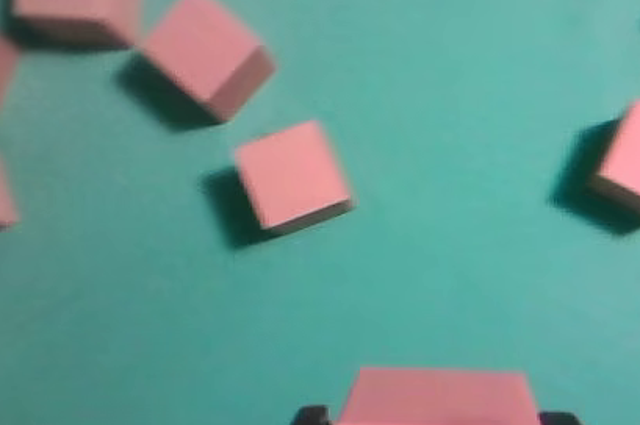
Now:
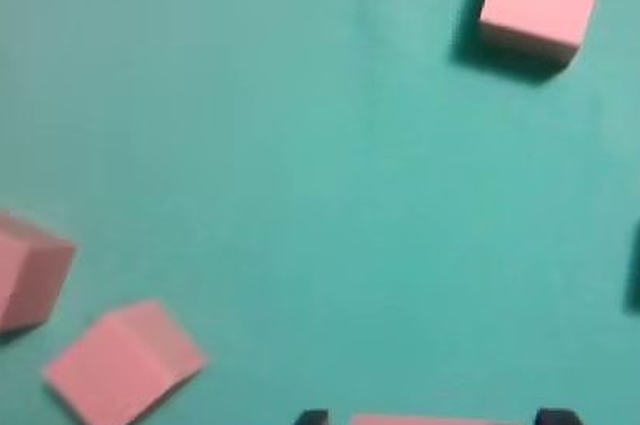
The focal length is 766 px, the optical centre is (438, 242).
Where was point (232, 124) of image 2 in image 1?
[443, 17]
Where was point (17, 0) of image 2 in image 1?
out of view
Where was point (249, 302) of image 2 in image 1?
[403, 170]
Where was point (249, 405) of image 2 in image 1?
[371, 260]
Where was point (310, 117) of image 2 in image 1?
[511, 34]
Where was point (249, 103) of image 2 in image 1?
[463, 5]
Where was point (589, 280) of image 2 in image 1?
out of view
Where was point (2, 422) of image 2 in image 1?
[140, 203]
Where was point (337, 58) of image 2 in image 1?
out of view
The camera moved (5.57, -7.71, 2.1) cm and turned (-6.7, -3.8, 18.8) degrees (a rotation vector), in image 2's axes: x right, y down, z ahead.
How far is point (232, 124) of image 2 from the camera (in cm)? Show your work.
In image 1: (443, 17)
Lens distortion: small
Without the rotation = (443, 17) rotated by (6.7, 3.8, -18.8) degrees = (403, -80)
Shift in y = -80 - 124 = -204 px
Pixels from centre = -80 - 242 = -322 px
Depth = (focal length × move down - pixels from centre × move ahead) / shift = (766 × (-7.71) - (-322) × 2.1) / (-204) = (-5905.86 - (-676.2)) / (-204) = -5229.66 / (-204) = 25.6 cm
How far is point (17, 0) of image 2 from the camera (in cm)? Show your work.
In image 1: out of view, so can't triangulate
Depth ≈ 25.9 cm
